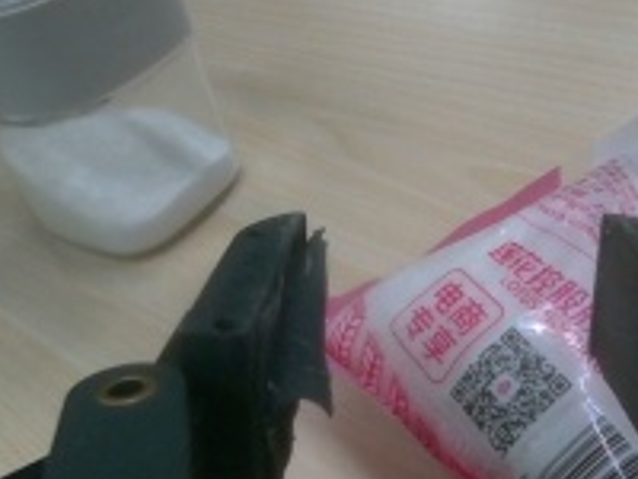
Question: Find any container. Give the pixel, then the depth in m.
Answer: x=90, y=87, 0.227 meters

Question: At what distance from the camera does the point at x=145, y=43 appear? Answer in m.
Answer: 0.235

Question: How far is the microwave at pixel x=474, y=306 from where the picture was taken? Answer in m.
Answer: not in the image

